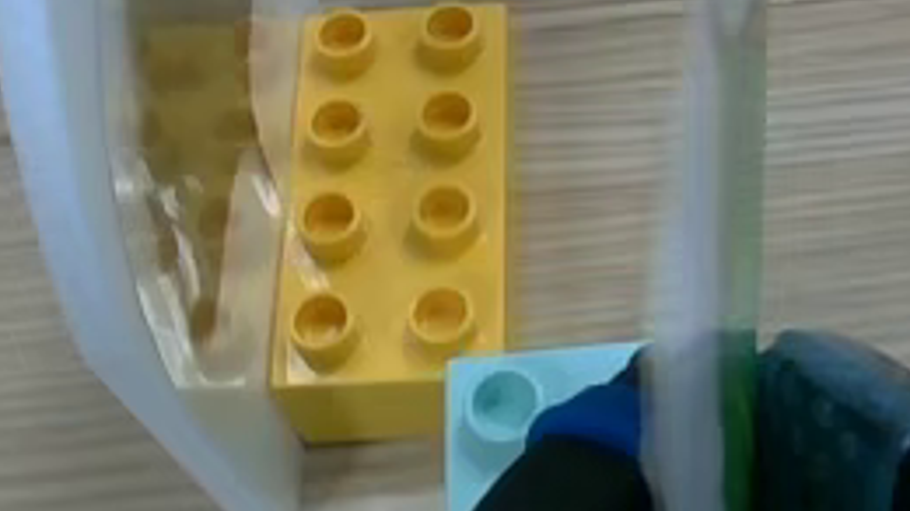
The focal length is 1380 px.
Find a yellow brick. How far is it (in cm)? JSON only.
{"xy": [386, 218], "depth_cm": 19.3}
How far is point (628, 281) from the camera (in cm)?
21.1
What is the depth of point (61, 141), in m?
0.12
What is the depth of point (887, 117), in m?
0.22
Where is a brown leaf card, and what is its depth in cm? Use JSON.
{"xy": [166, 1], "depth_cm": 14.8}
